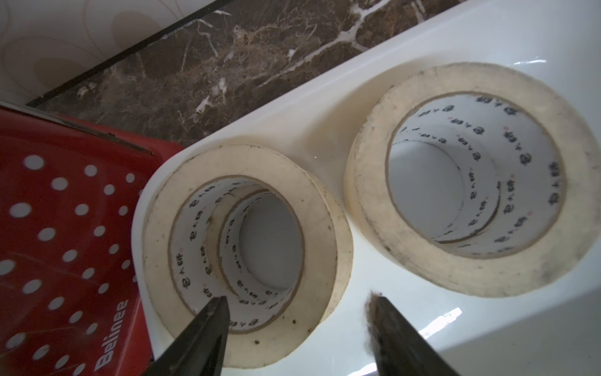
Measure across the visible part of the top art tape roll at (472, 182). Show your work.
Actual size: about 10.8 cm
Opposite edges: (429, 280), (531, 77)
Size in the image = sqrt((531 - 429)^2 + (280 - 77)^2) = 227 px
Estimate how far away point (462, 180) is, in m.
0.169
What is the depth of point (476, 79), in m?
0.109
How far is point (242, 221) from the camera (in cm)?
18.8
